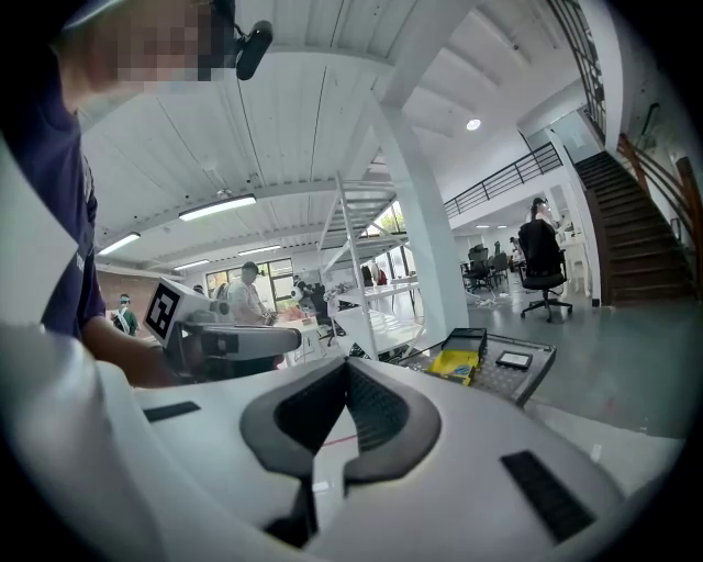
[INFO] box position in the image: x=458, y=364
[INFO] distance from camera to pixel x=302, y=171: 2.17 m.
[INFO] more distant: pixel x=326, y=188 or pixel x=238, y=220: Pixel x=238, y=220.
